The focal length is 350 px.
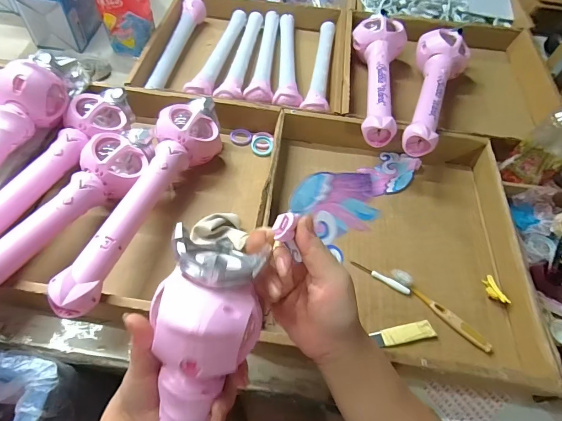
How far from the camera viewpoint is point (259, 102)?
2.012ft

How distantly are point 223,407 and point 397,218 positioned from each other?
1.248ft

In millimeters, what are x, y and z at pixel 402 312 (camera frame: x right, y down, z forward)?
(157, 133, 466)

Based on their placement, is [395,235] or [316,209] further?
[395,235]

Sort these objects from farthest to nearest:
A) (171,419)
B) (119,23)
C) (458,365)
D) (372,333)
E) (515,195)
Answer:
(119,23) → (515,195) → (372,333) → (458,365) → (171,419)

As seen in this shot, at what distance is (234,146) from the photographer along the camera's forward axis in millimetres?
594

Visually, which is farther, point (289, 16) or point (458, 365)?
point (289, 16)

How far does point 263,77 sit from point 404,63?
32.8 centimetres

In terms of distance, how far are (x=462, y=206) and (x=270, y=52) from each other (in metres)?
0.468

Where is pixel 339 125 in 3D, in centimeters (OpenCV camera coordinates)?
(9.7, -14.4, 59.2)

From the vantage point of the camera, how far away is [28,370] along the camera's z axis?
0.354 meters

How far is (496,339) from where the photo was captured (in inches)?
18.43

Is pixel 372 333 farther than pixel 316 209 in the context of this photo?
Yes

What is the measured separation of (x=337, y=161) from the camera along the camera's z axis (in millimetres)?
605

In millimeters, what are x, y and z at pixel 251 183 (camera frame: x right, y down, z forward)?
(-48, -44, 555)

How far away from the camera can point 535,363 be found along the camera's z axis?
16.47 inches

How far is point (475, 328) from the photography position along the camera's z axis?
18.64 inches

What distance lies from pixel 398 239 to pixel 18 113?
56.3 centimetres

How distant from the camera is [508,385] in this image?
388 millimetres

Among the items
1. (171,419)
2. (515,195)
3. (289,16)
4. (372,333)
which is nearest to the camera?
(171,419)

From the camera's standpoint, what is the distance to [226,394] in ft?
0.901

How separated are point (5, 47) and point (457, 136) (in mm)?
970

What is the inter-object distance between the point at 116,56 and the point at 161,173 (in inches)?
16.67
